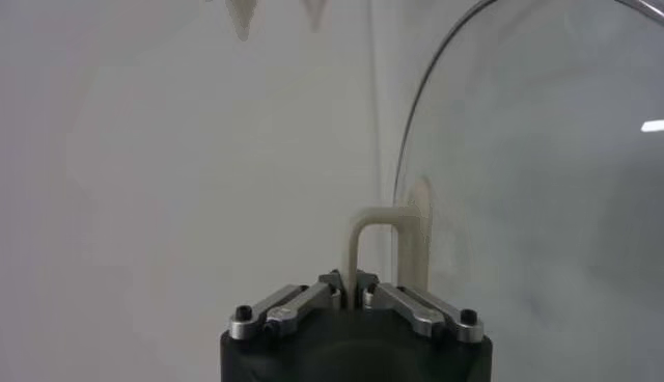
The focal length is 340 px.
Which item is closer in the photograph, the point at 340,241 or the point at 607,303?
the point at 607,303

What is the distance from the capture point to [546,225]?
0.223m

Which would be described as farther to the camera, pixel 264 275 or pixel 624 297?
pixel 264 275

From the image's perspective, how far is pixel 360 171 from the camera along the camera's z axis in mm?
612

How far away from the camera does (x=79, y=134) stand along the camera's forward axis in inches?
22.43

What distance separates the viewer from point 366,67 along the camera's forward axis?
59.2 centimetres

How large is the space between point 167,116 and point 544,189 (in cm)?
56.6

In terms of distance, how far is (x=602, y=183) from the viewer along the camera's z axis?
7.07 inches

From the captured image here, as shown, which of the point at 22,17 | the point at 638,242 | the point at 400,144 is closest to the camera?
the point at 638,242

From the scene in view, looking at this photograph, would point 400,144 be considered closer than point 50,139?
Yes

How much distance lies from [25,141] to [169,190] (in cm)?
24.0

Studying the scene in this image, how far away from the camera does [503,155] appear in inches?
10.18

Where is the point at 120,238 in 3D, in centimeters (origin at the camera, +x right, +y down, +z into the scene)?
(-37.5, 8.0, 59.7)

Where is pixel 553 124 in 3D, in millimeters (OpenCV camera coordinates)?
(136, -42, 209)

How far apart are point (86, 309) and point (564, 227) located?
73.2 cm

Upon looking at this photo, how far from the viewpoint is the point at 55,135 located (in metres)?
0.565

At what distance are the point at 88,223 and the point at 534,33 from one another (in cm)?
68.7

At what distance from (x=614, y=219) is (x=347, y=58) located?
1.629 feet

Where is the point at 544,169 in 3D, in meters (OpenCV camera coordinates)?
(0.137, -0.015, 0.220)

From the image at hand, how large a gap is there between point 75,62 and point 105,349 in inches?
19.71

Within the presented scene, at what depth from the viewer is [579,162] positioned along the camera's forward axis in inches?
7.59

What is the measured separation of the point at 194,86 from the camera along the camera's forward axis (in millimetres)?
575

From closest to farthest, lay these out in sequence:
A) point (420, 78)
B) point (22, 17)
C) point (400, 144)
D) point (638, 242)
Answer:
point (638, 242) → point (420, 78) → point (400, 144) → point (22, 17)
